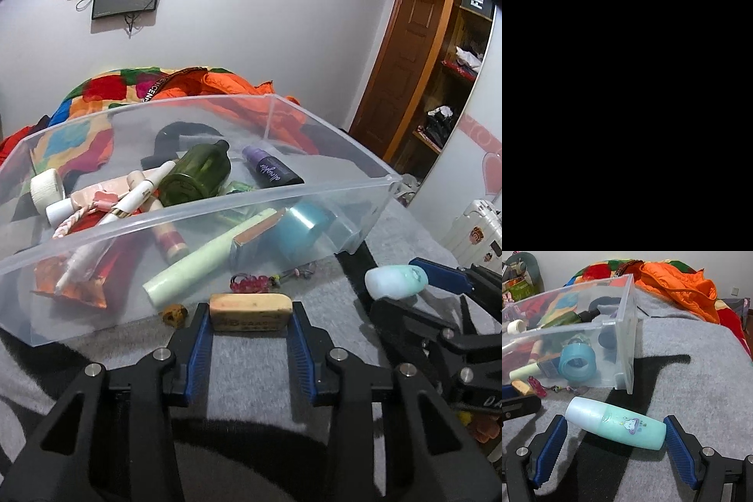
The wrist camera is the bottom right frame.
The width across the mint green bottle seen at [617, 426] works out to 0.023 metres.
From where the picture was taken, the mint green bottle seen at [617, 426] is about 0.106 metres away.
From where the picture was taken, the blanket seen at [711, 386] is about 0.142 metres away.
